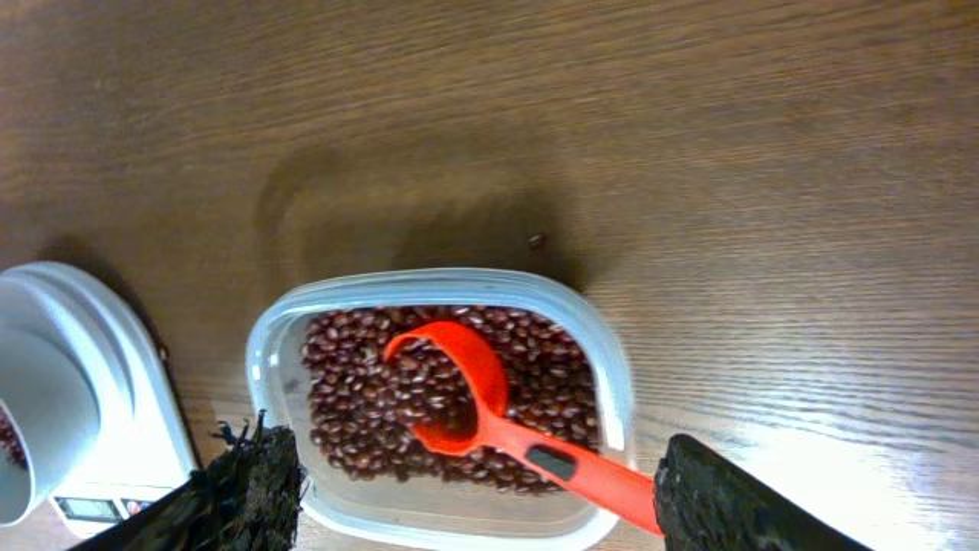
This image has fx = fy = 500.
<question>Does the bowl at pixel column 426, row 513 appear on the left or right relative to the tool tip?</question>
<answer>Left.</answer>
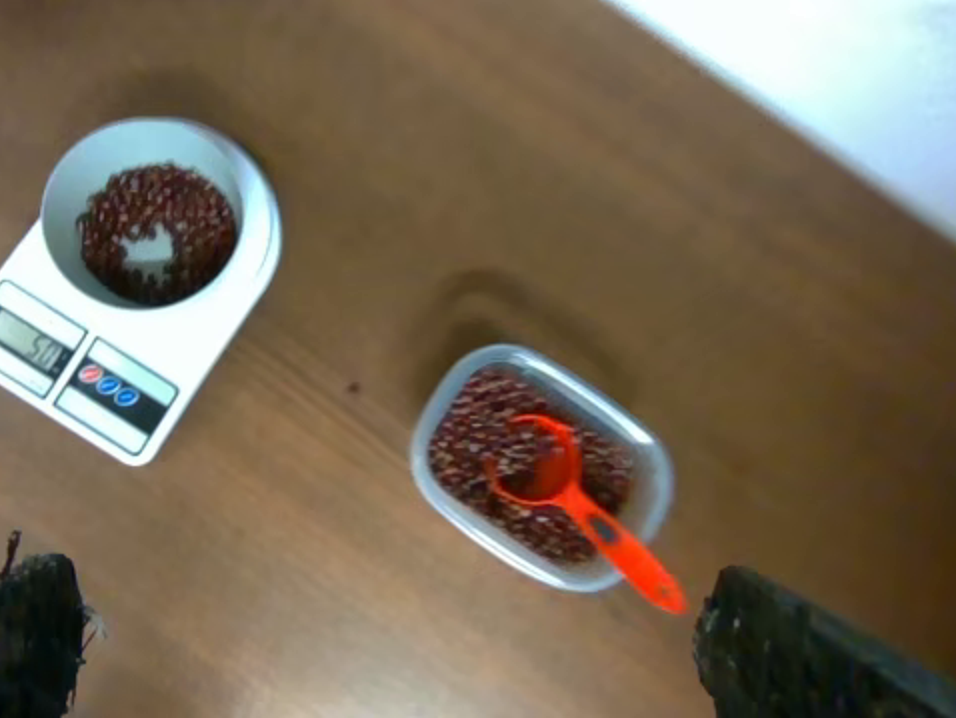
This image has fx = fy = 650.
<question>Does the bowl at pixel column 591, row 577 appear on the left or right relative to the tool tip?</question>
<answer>Right.</answer>
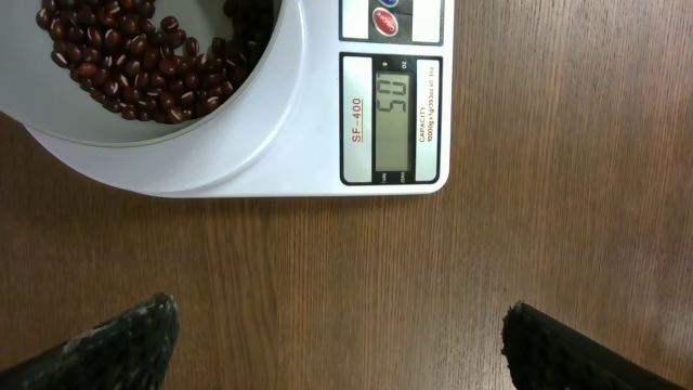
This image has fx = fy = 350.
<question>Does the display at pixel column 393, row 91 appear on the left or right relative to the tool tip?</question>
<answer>Right.</answer>
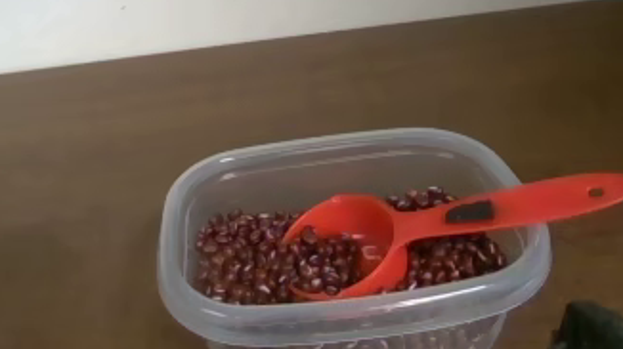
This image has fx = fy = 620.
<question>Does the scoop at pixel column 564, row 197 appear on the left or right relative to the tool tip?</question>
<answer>Right.</answer>
